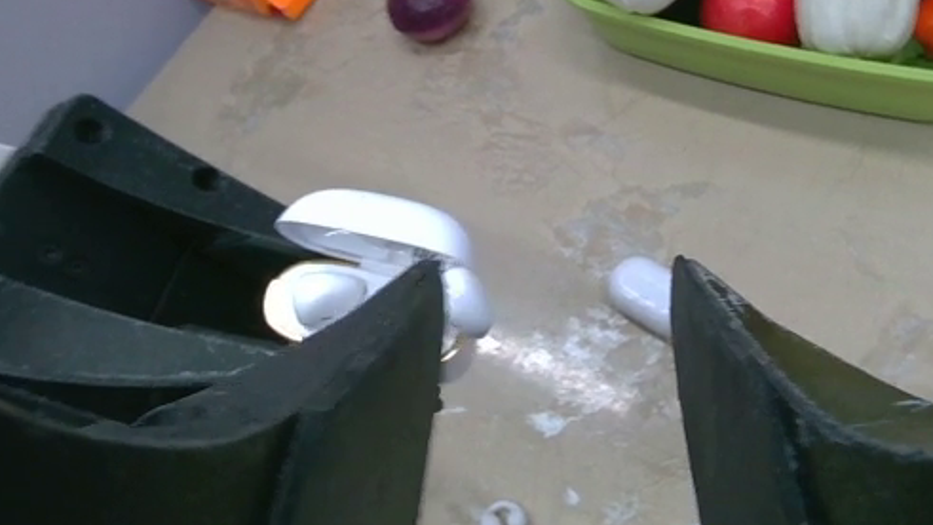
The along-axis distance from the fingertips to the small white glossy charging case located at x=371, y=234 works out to 2.5 centimeters.
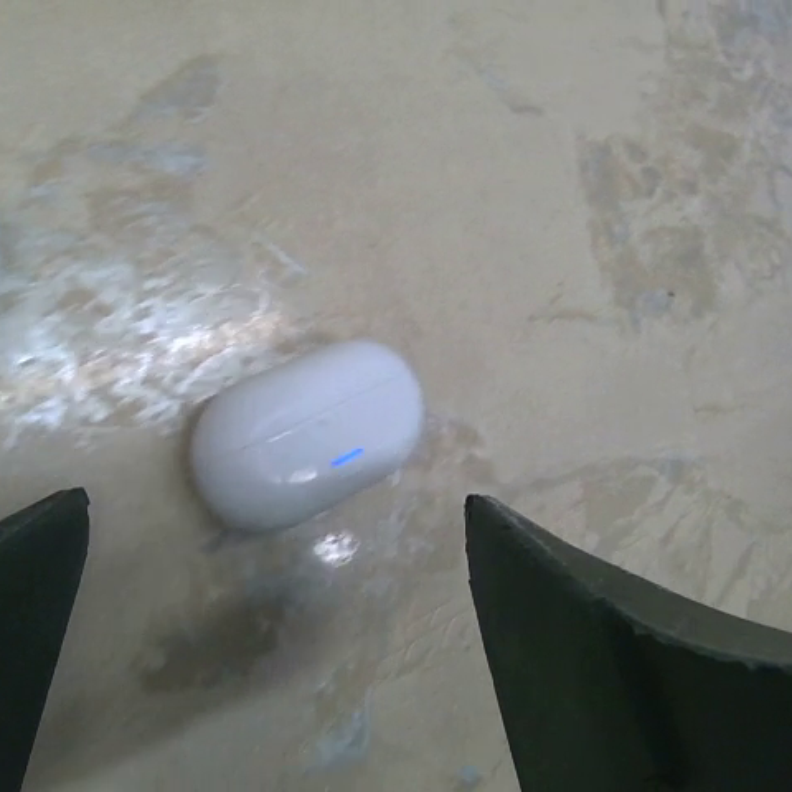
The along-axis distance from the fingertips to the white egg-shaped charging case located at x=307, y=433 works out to 2.1 centimeters.
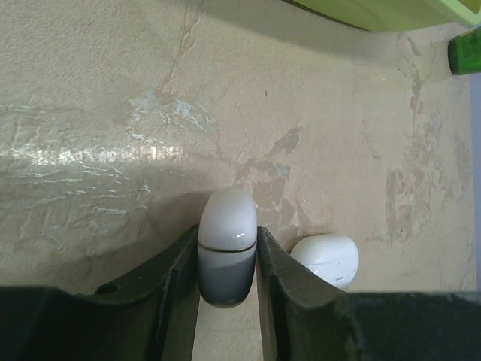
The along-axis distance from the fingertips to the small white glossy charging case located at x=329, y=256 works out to 1.0 centimeters.
